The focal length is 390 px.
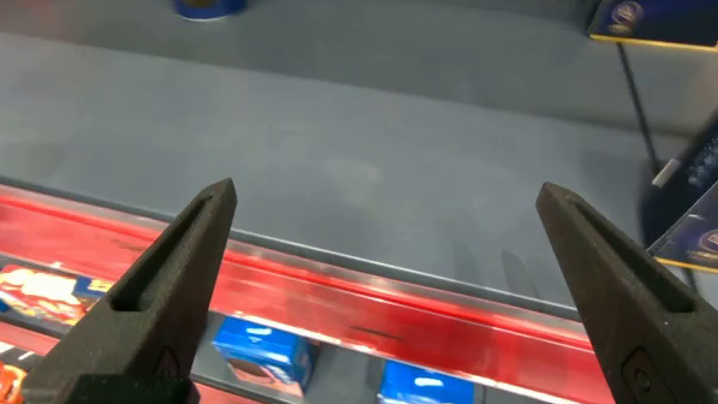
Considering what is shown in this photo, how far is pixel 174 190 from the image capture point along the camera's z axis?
21.5 centimetres

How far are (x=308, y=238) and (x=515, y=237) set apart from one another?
0.336ft

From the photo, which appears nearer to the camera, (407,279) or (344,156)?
(407,279)

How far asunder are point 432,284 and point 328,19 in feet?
0.822

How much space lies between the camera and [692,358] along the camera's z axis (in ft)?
0.217

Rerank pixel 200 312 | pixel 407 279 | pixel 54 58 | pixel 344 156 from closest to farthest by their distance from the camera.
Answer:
pixel 200 312
pixel 407 279
pixel 344 156
pixel 54 58

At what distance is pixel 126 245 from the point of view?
0.696ft

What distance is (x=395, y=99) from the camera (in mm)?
264

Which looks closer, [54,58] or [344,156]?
[344,156]

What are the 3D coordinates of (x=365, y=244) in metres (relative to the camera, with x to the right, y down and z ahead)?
(0.003, 0.021, 0.192)

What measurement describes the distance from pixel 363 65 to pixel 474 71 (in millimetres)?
80

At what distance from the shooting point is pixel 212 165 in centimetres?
22.7

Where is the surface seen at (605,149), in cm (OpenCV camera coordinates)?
(14.8, -3.1, 23.3)

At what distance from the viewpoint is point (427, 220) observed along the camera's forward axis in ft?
0.659

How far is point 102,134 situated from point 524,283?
0.256m

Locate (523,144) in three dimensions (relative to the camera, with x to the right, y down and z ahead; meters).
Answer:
(0.099, -0.034, 0.236)

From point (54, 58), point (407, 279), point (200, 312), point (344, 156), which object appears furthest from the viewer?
point (54, 58)

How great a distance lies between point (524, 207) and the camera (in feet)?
0.675

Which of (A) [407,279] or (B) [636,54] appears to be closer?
(A) [407,279]

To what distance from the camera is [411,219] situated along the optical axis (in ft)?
0.661

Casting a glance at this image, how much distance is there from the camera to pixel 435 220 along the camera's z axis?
20.1cm

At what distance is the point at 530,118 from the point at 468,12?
14.3cm

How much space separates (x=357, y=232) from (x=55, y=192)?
169 mm
